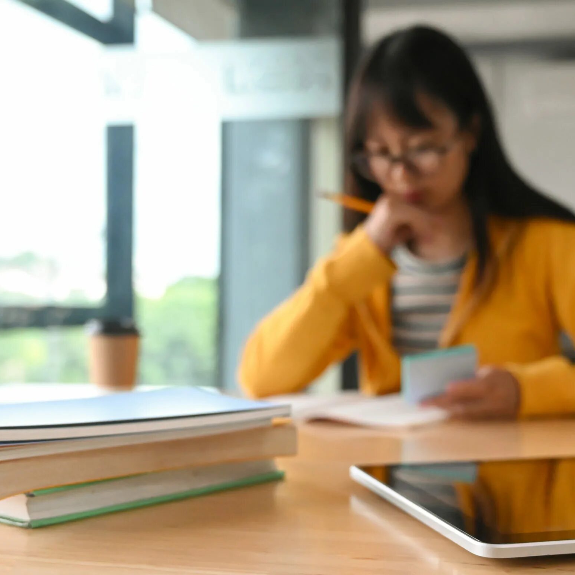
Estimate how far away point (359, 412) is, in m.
1.02
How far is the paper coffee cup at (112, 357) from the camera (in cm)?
132.9
